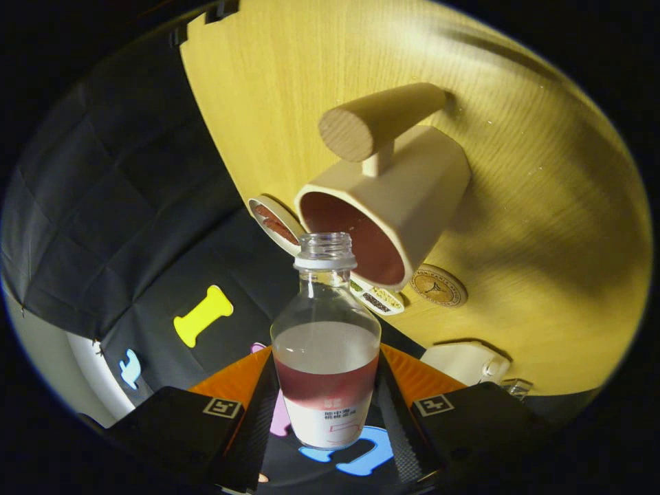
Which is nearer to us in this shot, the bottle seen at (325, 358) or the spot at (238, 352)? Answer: bottle seen at (325, 358)
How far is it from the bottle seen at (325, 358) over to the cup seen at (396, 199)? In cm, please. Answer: 8.9
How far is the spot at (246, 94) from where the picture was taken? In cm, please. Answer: 24.8
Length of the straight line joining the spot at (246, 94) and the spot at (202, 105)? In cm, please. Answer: 21.3
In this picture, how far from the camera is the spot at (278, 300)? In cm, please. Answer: 72.3
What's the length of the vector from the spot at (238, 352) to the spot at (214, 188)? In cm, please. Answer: 76.2
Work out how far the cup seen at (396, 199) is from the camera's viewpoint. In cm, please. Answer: 9.4
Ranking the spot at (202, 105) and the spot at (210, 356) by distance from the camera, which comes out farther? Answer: spot at (210, 356)
